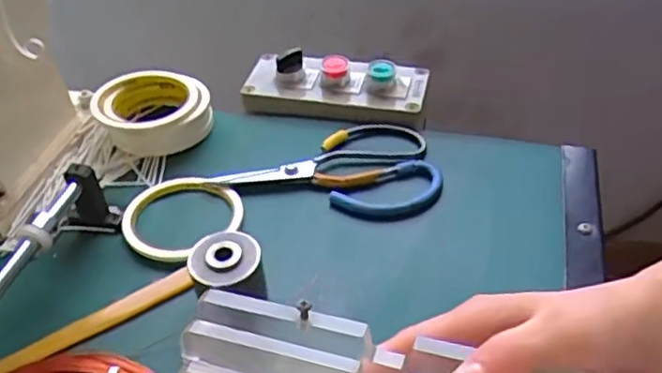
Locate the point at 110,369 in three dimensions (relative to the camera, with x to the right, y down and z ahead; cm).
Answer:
(-13.7, 11.4, 39.5)

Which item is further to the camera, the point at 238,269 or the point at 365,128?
the point at 365,128

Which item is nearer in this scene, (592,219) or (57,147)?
(592,219)

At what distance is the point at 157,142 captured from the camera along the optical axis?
1.830ft

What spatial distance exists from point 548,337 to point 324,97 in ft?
1.300

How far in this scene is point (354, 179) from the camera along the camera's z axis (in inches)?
21.18

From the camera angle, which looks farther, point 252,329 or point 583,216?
point 583,216

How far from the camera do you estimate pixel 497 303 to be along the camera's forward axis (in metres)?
0.297

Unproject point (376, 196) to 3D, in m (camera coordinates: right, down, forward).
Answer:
(0.038, 0.008, 0.529)

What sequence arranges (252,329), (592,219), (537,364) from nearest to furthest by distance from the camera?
1. (537,364)
2. (252,329)
3. (592,219)

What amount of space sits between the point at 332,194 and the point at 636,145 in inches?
35.76

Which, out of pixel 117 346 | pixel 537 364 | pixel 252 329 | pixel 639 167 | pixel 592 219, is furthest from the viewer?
pixel 639 167

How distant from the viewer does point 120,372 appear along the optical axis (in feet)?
1.299

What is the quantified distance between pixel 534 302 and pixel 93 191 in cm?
34.9

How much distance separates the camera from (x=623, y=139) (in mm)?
1185

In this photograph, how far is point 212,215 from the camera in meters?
0.530

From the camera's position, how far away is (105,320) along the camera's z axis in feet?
1.438

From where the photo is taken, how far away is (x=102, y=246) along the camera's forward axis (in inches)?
19.51

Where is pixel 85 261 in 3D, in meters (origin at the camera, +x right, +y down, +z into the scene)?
(-0.187, 0.058, 0.486)

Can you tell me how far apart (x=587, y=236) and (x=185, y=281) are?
0.977ft

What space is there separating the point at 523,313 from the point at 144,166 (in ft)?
1.303

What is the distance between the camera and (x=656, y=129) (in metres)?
1.193

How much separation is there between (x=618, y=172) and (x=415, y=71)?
82.2cm
